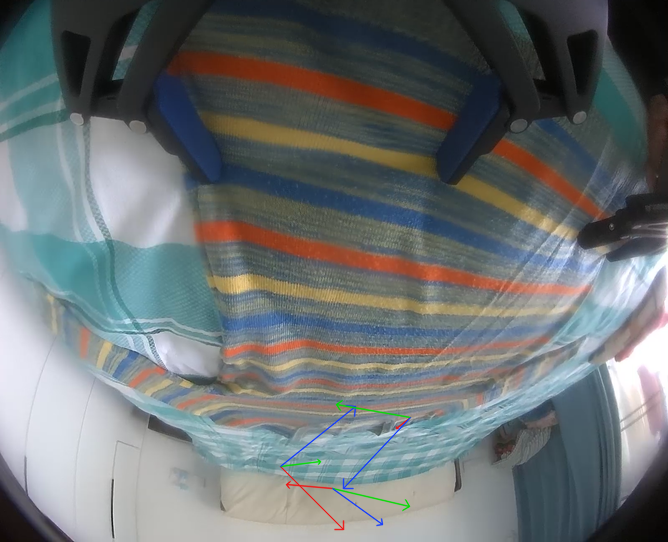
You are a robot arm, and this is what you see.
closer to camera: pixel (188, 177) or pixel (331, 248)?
Pixel (188, 177)
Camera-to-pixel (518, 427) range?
53.3 in
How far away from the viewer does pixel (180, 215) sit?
3.9 in
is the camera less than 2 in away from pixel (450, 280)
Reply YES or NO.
NO
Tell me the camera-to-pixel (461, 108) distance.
2.9 in
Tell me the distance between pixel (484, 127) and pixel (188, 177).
4.2 in
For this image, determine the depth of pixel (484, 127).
2.4 in
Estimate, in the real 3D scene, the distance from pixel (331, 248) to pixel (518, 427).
98.3 in
